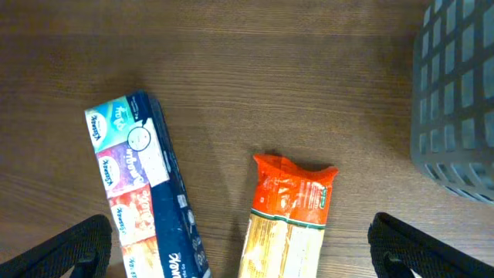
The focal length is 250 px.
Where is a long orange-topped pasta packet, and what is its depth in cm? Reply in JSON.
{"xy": [292, 197], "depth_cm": 26.9}
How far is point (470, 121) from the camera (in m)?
0.174
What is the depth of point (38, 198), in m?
0.344
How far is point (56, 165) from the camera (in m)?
0.348
